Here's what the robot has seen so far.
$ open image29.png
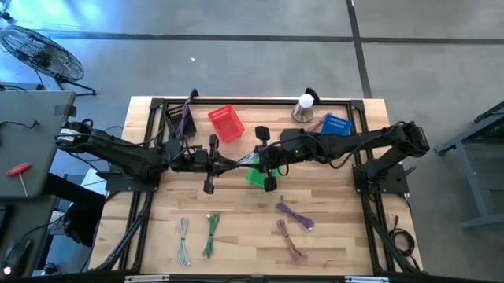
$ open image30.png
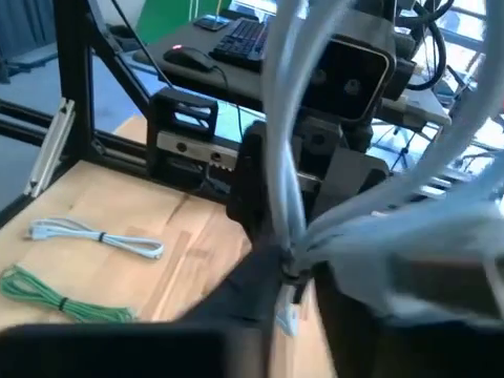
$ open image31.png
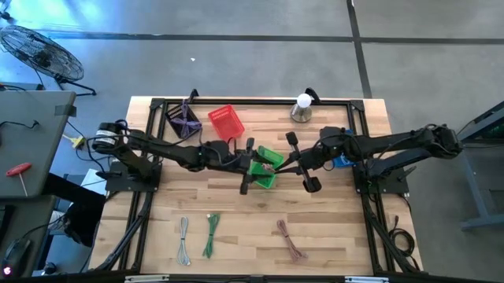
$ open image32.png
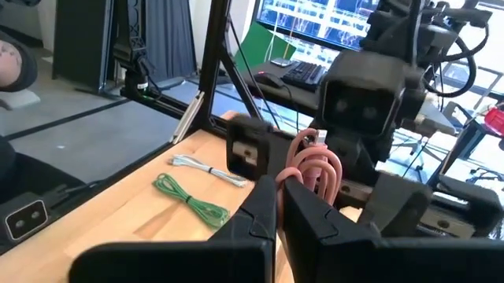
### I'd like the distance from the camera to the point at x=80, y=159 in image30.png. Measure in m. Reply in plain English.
That's 0.576 m.

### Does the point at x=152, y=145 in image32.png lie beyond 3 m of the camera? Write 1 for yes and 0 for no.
0

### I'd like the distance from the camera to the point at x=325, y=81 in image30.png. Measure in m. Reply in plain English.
0.178 m.

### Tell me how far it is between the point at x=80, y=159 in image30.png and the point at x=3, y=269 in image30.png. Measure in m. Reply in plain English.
That's roughly 0.226 m.

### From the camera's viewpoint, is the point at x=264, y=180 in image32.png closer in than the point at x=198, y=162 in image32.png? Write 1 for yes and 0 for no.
1

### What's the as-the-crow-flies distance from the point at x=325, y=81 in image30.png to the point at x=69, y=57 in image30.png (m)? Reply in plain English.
Around 0.430 m.

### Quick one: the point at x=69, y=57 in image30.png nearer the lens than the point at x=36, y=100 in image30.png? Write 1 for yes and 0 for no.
1

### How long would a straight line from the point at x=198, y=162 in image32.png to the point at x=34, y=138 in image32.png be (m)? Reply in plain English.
The distance is about 1.768 m.

